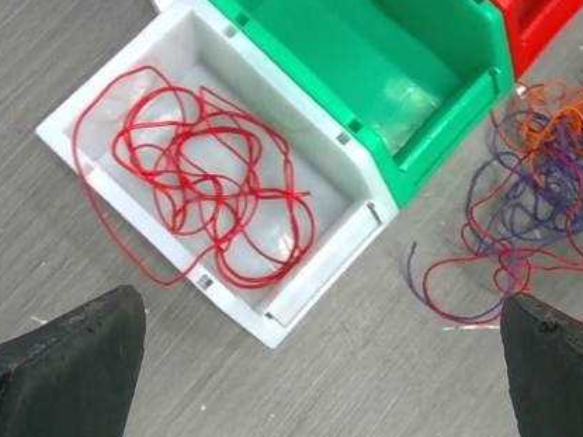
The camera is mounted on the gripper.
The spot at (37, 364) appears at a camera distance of 9.8 cm.
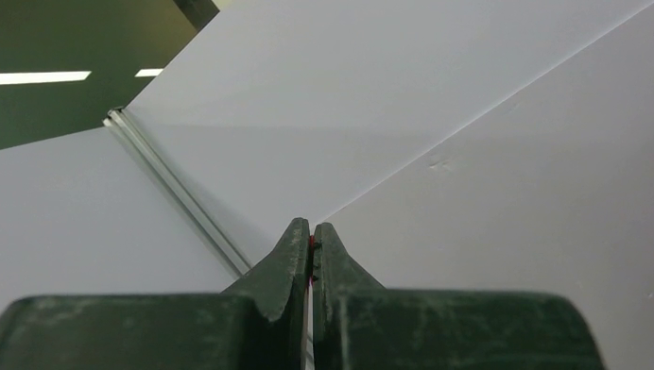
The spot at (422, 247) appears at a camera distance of 63.3 cm.
